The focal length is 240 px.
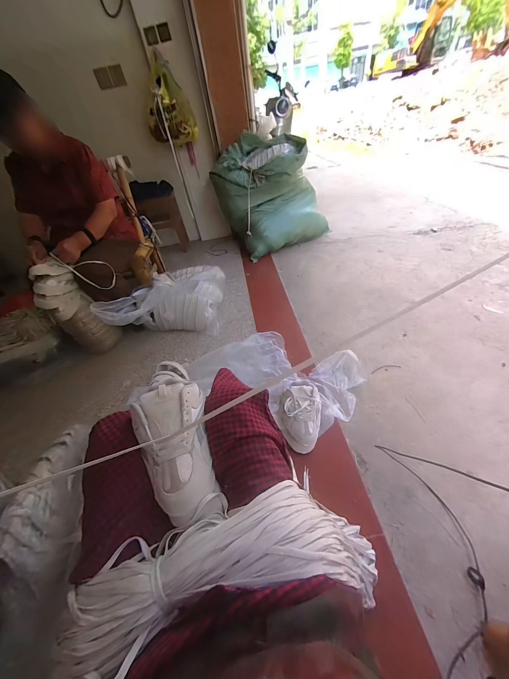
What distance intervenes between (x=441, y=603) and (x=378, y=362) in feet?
2.36

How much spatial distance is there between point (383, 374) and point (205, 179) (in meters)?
1.78

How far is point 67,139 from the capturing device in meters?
1.06

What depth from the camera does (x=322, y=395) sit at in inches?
34.42

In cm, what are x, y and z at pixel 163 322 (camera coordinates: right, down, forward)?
(-48.0, -8.9, 127.5)

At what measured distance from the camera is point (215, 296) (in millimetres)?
1371

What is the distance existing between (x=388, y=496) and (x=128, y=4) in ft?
8.39

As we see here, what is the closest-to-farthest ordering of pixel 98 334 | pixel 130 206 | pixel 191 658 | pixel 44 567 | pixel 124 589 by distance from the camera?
1. pixel 191 658
2. pixel 124 589
3. pixel 44 567
4. pixel 98 334
5. pixel 130 206

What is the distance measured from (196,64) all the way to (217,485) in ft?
6.70

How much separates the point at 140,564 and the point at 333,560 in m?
0.25

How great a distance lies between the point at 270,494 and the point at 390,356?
94.2 centimetres

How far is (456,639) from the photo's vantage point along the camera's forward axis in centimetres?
51.0

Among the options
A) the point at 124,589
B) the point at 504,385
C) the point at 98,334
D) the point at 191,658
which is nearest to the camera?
the point at 191,658

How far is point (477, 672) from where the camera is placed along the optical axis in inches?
18.75

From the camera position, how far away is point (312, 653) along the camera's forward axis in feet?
0.68

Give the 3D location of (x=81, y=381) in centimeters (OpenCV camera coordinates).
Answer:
(-91.7, 22.2, 129.0)

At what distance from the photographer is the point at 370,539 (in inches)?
24.79

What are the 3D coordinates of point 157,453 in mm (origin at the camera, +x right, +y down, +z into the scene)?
(-152, 180, 384)

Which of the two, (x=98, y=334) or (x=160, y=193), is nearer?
(x=98, y=334)

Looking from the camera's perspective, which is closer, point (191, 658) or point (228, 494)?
point (191, 658)

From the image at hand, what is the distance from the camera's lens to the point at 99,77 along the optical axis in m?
1.39

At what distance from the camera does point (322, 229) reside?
1911mm

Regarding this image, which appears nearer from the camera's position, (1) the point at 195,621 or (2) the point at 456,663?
(1) the point at 195,621
